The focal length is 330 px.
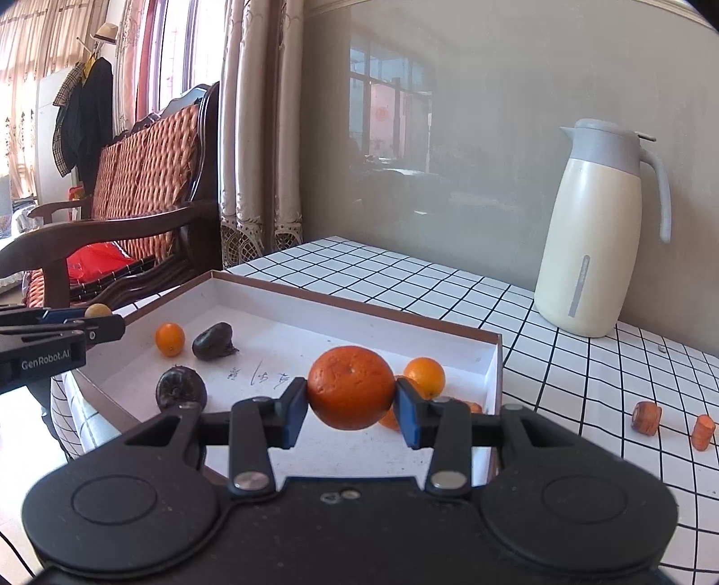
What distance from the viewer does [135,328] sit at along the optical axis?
0.290m

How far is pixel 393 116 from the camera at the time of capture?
56.1cm

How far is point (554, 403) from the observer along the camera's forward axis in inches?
10.24

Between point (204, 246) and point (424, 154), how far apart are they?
0.573 m

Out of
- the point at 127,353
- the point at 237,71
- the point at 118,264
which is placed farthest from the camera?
the point at 118,264

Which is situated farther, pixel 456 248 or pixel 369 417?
pixel 456 248

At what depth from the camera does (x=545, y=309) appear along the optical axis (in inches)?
15.55

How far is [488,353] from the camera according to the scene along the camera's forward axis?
283 millimetres

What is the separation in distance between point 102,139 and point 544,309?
7.962 feet

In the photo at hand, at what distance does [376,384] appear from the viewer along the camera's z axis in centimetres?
13.0

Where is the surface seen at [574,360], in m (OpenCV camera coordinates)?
(0.254, 0.062, 0.317)

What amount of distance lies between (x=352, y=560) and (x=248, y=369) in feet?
0.889

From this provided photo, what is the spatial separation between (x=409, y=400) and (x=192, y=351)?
0.254 m

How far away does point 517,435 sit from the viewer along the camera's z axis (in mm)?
72

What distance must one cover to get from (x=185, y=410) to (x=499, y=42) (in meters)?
0.629

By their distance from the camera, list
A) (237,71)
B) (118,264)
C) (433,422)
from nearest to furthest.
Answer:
(433,422)
(237,71)
(118,264)

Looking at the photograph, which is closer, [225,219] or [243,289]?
[243,289]

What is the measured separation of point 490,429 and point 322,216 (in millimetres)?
707

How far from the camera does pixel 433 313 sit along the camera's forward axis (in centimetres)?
41.4

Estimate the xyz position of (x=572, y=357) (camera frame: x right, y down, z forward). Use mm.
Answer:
(254, 59, 323)

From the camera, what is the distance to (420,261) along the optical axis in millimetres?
579

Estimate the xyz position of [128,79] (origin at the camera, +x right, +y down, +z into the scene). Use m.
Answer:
(-1.270, -1.287, 1.255)

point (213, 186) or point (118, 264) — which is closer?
point (213, 186)
